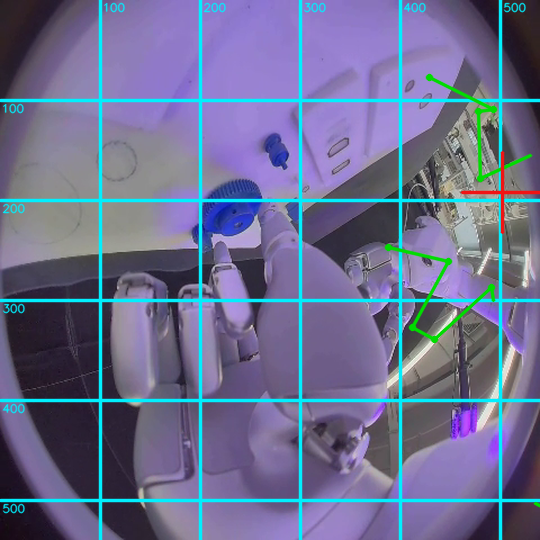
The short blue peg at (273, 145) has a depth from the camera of 9.3 cm.
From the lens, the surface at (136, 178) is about 6.5 cm away.
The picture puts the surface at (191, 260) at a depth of 22.4 cm.
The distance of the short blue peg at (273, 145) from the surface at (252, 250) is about 23.8 cm.
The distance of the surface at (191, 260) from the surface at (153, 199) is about 14.4 cm.
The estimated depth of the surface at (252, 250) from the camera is 32.6 cm.
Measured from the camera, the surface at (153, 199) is 8.7 cm away.
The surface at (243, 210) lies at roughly 12.9 cm from the camera.
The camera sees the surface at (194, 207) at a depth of 12.1 cm.
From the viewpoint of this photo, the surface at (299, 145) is 11.0 cm away.
